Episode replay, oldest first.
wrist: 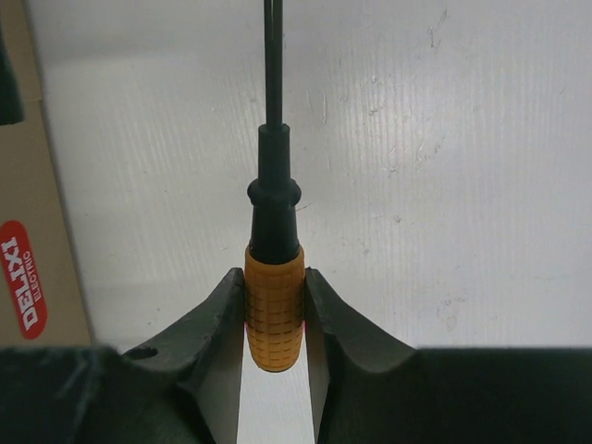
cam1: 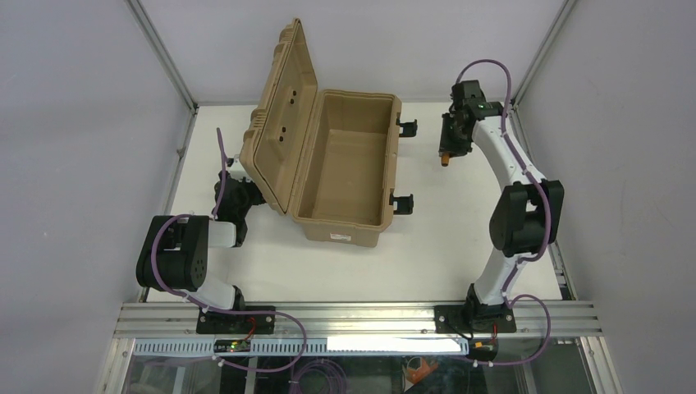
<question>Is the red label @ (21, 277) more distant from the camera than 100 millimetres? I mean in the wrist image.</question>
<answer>Yep.</answer>
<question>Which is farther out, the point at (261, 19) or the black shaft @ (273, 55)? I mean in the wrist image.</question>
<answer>The point at (261, 19).</answer>
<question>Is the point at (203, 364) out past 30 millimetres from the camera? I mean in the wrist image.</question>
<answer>Yep.</answer>
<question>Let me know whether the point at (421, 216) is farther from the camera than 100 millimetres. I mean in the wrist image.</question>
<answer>Yep.</answer>
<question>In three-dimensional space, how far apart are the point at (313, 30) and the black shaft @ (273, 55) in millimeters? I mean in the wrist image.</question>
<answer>About 154 millimetres.</answer>
